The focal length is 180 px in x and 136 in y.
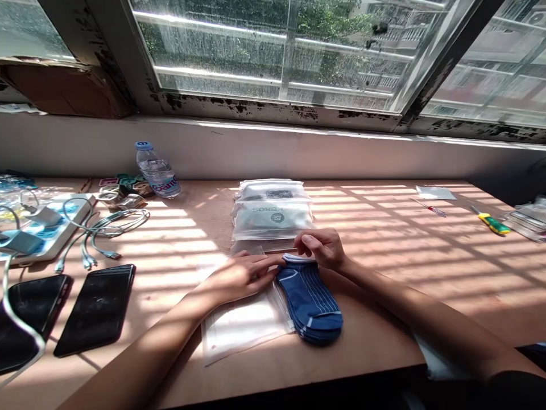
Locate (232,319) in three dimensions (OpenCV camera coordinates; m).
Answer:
(-0.066, 0.252, 0.299)

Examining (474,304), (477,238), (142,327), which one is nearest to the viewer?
(142,327)

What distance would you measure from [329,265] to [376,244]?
218mm

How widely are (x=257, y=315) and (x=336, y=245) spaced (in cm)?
20.8

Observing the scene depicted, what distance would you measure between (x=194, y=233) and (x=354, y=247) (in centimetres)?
39.4

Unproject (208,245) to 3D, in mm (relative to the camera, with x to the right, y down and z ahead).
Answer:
(-147, 124, 422)

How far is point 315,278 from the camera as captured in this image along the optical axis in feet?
1.123

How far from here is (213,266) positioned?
0.377 meters

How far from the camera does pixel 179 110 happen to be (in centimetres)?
51.6

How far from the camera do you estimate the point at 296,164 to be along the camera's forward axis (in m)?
0.590

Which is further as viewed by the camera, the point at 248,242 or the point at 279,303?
the point at 248,242

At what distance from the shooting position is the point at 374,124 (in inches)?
22.46

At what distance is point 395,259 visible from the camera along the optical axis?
1.326 ft

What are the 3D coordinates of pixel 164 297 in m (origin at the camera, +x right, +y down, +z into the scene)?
(-0.193, 0.219, 0.330)

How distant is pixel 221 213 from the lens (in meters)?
0.507

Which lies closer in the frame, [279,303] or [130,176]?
[279,303]

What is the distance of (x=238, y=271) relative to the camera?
1.017 ft

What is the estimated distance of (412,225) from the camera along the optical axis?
0.498m

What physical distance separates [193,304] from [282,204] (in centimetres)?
29.2

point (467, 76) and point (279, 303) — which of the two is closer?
point (279, 303)

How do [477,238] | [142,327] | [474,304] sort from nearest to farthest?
[142,327]
[474,304]
[477,238]

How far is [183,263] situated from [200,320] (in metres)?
0.155

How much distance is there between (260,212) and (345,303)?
292mm
